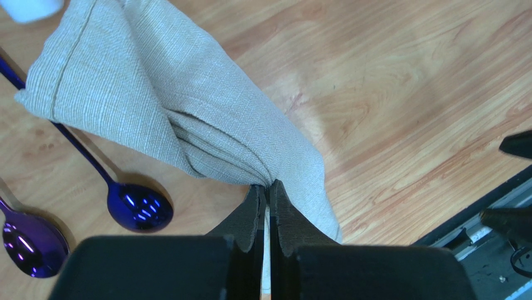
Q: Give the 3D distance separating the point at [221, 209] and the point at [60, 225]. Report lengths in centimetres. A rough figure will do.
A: 13 centimetres
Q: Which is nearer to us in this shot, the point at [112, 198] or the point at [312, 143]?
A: The point at [112, 198]
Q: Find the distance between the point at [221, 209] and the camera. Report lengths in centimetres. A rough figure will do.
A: 24 centimetres
